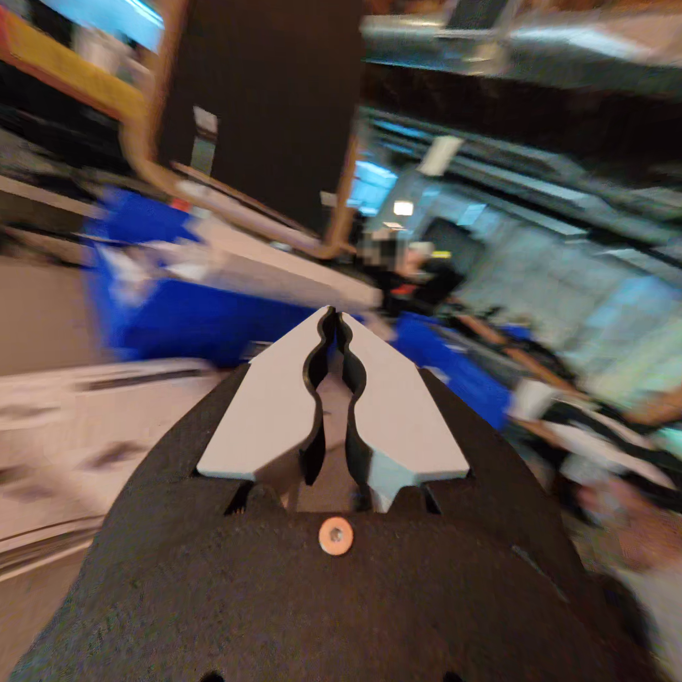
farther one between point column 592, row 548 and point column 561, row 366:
point column 561, row 366
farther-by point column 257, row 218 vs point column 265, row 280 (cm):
14.1
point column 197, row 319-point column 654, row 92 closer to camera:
point column 197, row 319
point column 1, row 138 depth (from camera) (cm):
207.2
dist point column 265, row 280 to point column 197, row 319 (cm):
7.1
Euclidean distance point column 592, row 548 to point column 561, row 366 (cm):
148.9
